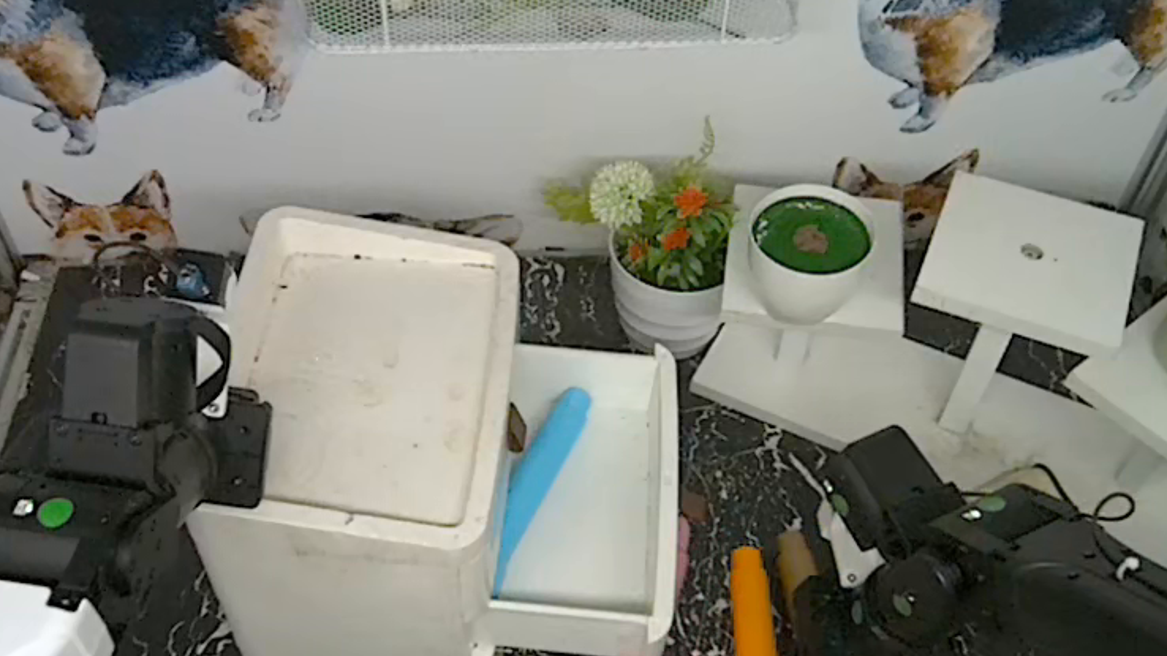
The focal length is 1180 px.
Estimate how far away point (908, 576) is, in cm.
67.8
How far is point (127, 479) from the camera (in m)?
0.567
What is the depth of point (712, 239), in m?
1.037
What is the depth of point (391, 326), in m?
0.868
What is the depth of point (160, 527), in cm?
55.4
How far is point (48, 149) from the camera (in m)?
1.158
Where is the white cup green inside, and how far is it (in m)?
(808, 247), 0.925 m
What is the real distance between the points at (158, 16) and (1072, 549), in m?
0.850
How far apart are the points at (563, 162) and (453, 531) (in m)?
0.521
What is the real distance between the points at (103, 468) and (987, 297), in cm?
64.7
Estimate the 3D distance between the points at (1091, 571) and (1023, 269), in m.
0.387
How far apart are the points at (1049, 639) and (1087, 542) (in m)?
0.054
